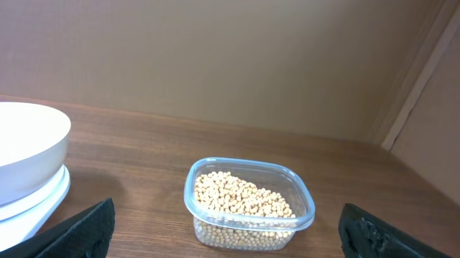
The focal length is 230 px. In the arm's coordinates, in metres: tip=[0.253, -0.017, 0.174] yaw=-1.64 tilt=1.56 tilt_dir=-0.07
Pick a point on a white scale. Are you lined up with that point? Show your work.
White scale: at (26, 212)
Spot straight below the gripper: below the image
Gap right in the image: about -0.202 m
Gap up in the image: about 0.123 m
Image right, in the arm's axes = (cos(yaw), sin(yaw)) = (cos(-1.64), sin(-1.64)) = (-0.069, -0.998)
Image up, in the arm's axes = (-sin(yaw), cos(yaw)) = (0.998, -0.069)
Move = gap right * image right + gap up * image up = -0.202 * (-0.069, -0.998) + 0.123 * (0.998, -0.069) = (0.137, 0.193) m
New position = tip + move = (0.253, -0.017) + (0.137, 0.193) = (0.390, 0.176) m
Length of the move = sqrt(0.137^2 + 0.193^2) = 0.237 m
Lined up (within 0.02 m)? 0.237 >= 0.02, so no
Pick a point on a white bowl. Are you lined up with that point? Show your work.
White bowl: at (34, 124)
Spot straight below the gripper: below the image
Gap right in the image: about -0.260 m
Gap up in the image: about 0.226 m
Image right, in the arm's axes = (cos(yaw), sin(yaw)) = (cos(-1.64), sin(-1.64)) = (-0.069, -0.998)
Image up, in the arm's axes = (-sin(yaw), cos(yaw)) = (0.998, -0.069)
Move = gap right * image right + gap up * image up = -0.260 * (-0.069, -0.998) + 0.226 * (0.998, -0.069) = (0.243, 0.244) m
New position = tip + move = (0.253, -0.017) + (0.243, 0.244) = (0.496, 0.227) m
Length of the move = sqrt(0.243^2 + 0.244^2) = 0.344 m
Lined up (within 0.02 m)? 0.344 >= 0.02, so no
